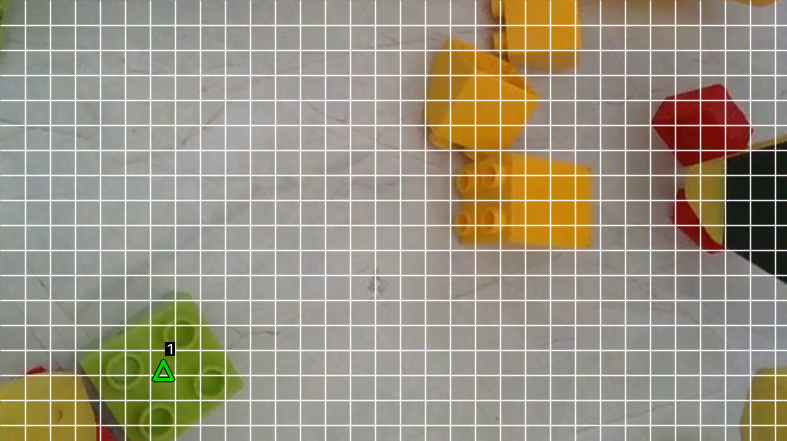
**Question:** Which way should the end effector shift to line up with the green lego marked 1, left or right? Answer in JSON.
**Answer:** {"value": "left"}

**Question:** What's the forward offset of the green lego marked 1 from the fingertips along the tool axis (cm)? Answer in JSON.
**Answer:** {"value_cm": 6.3}

